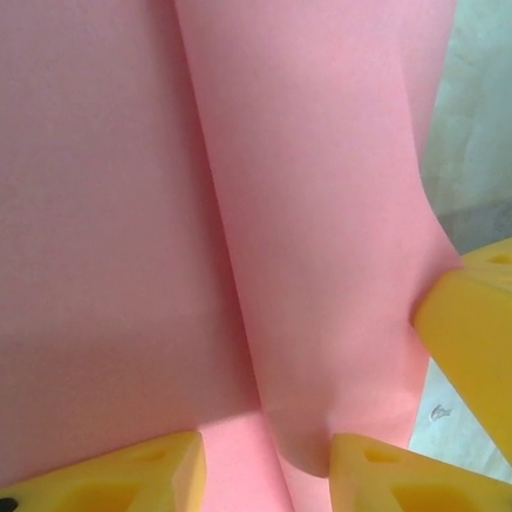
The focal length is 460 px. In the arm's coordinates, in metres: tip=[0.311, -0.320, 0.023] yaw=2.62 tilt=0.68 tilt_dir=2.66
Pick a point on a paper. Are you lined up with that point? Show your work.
Paper: at (72, 313)
Spot straight below the gripper: (247, 437)
Gap right in the picture ≈ -0.029 m
Gap up in the picture ≈ 0.039 m
Picture right, in the arm's axes = (cos(yaw), sin(yaw)) = (cos(2.62), sin(2.62)) = (-0.867, 0.498)
Picture up, in the arm's axes = (-sin(yaw), cos(yaw)) = (-0.498, -0.867)
Move = gap right × picture right + gap up × picture up = -0.029 × (-0.867, 0.498) + 0.039 × (-0.498, -0.867) = (0.006, -0.048) m
New position = tip + move = (0.311, -0.320) + (0.006, -0.048) = (0.317, -0.368) m
Distance to move = √(0.006² + (-0.048)²) = 0.048 m
Lined up (within 0.02 m)? 0.048 ≥ 0.02, so no
